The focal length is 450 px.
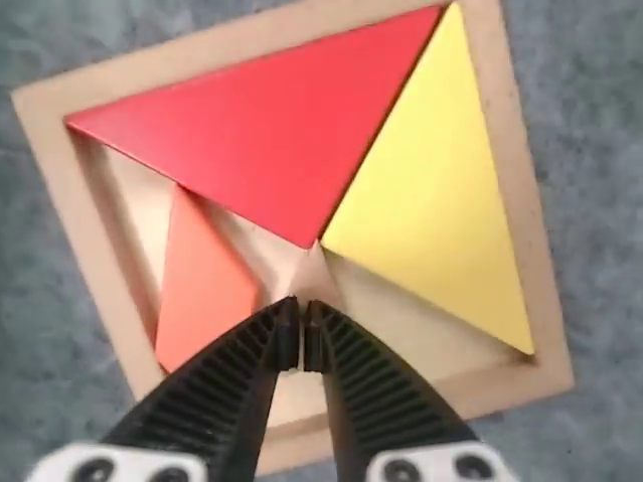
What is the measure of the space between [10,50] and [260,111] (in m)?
0.067

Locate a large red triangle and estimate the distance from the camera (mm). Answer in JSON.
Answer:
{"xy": [261, 139], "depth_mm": 120}

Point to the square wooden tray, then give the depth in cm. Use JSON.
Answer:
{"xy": [520, 200], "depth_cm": 12.5}

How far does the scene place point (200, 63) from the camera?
0.383ft

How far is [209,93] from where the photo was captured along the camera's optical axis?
118 mm

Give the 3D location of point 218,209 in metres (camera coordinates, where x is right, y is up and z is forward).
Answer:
(-0.029, 0.009, 0.129)

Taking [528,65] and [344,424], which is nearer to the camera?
[344,424]

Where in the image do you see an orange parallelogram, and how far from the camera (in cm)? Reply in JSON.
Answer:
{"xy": [205, 290], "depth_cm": 12.7}

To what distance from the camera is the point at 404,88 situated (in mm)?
120

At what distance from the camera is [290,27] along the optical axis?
0.379 ft

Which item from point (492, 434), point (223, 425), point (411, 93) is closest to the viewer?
point (223, 425)

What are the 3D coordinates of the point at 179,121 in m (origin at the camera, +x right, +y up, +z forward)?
(-0.037, 0.031, 0.119)

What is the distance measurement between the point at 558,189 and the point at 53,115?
0.138 metres

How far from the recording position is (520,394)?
13.7 cm

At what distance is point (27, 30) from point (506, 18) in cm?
12.6

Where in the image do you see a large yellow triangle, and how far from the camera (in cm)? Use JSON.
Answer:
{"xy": [432, 200], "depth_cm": 12.4}

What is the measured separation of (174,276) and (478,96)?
96 mm

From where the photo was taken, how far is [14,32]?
0.119 metres

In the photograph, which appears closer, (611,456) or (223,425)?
(223,425)

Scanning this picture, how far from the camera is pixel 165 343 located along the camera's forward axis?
0.130 meters

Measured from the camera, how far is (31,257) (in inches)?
5.11
